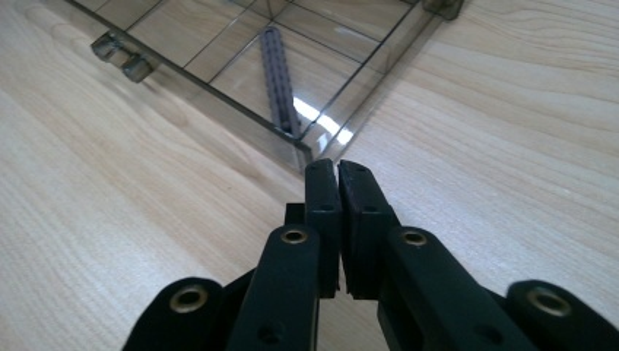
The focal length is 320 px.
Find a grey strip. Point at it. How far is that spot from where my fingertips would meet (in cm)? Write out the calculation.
Where the fingertips would meet: pixel (334, 193), depth: about 11.2 cm
Grey strip: pixel (279, 76), depth: about 15.7 cm
Ahead = object depth - fingertip depth = 15.7 - 11.2 = 4.5 cm
Right of the fingertips: about -2.3 cm
Down from the fingertips: about -5.5 cm
Total distance = sqrt(ahead^2 + right^2 + down^2) = sqrt(4.5^2 + (-2.3)^2 + (-5.5)^2) = 7.5 cm
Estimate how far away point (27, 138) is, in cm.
15.9
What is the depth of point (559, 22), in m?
0.164
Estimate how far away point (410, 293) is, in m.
0.057
